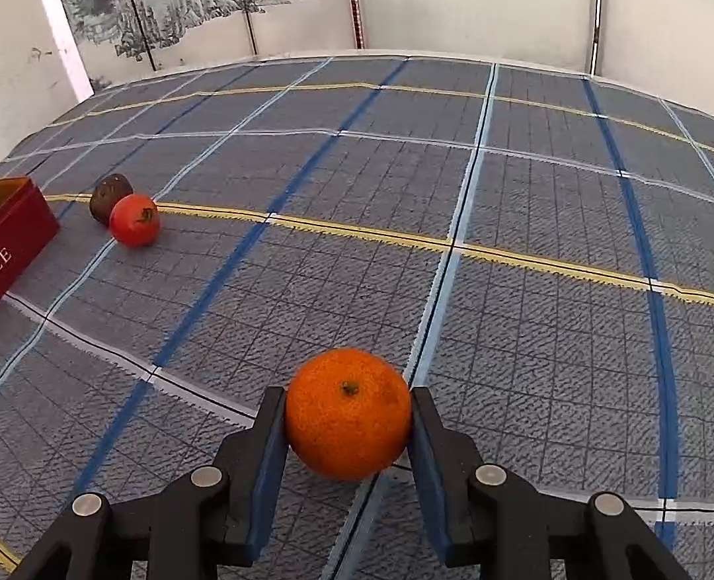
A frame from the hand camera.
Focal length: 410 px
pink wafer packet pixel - not in frame
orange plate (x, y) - orange plate not visible
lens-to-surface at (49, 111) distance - 1.32 m
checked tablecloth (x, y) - (548, 216)
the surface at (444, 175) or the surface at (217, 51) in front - the surface at (444, 175)
